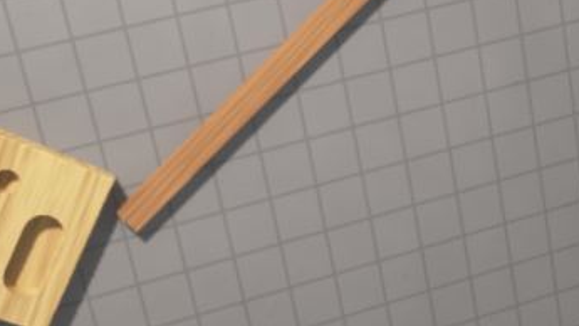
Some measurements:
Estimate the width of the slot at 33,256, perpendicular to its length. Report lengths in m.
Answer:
0.018 m
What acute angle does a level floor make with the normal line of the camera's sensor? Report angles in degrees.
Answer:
70°
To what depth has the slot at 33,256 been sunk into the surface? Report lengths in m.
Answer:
0.008 m
